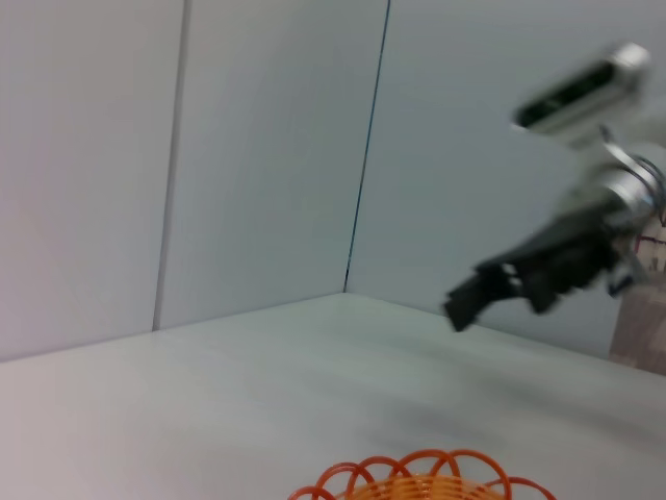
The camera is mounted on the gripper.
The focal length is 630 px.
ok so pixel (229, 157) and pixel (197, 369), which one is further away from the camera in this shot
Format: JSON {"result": "pixel (229, 157)"}
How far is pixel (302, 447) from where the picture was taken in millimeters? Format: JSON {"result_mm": 439}
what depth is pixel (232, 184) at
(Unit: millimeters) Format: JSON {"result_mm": 692}
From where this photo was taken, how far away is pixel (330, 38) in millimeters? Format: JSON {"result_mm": 788}
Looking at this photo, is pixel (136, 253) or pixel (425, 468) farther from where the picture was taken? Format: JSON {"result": "pixel (136, 253)"}
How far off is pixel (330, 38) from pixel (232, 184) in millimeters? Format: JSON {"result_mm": 240}
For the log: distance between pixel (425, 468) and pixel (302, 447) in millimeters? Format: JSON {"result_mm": 84}
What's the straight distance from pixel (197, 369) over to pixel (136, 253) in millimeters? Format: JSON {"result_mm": 129}
